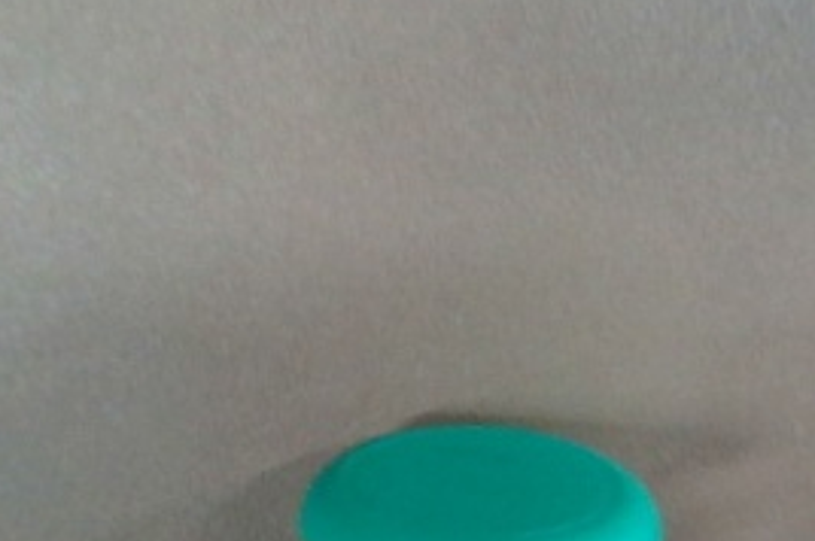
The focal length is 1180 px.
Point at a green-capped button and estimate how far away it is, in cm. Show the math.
Position in the image: (482, 533)
Endpoints: (302, 533), (661, 533)
Apparent size = 661 − 302 = 359 px
True size ≈ 3.8 cm
Depth = focal length × true size / apparent size = 1180 × 3.8 / 359 = 12.5 cm
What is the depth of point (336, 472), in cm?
12.8
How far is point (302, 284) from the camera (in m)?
0.138
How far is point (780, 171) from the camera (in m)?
0.138
